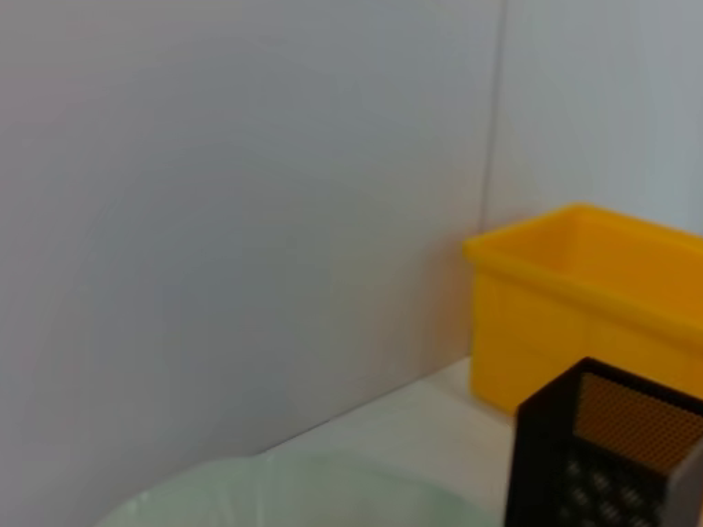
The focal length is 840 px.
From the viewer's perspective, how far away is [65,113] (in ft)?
1.219

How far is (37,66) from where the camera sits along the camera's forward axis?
0.357 meters

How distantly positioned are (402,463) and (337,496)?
0.343 ft

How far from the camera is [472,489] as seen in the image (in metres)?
0.500

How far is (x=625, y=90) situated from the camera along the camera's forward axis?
694 millimetres

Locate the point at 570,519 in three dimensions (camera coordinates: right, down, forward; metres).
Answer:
(0.098, 0.115, 0.383)

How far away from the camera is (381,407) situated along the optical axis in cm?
57.4

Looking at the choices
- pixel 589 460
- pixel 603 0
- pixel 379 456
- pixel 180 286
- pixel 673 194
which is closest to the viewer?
pixel 589 460

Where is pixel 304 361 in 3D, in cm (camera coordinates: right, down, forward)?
(-2.9, 6.1, 52.4)

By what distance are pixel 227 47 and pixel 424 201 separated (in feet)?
0.623

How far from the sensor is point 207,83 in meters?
0.417

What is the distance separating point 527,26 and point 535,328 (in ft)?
0.684

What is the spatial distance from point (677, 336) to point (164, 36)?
0.307 m

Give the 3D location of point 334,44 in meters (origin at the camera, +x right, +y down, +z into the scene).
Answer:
(-0.009, -0.122, 0.467)

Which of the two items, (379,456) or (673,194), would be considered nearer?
(379,456)

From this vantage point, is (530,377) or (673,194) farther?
(673,194)

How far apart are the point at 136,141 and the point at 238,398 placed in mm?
173

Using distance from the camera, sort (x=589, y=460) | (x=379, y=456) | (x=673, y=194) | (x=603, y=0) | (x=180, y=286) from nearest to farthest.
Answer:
(x=589, y=460) < (x=180, y=286) < (x=379, y=456) < (x=603, y=0) < (x=673, y=194)

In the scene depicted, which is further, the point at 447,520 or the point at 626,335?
the point at 626,335

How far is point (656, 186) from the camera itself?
0.783 meters

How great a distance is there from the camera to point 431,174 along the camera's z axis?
0.555 metres

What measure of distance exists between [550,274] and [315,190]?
0.492ft

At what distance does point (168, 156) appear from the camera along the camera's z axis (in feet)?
1.358
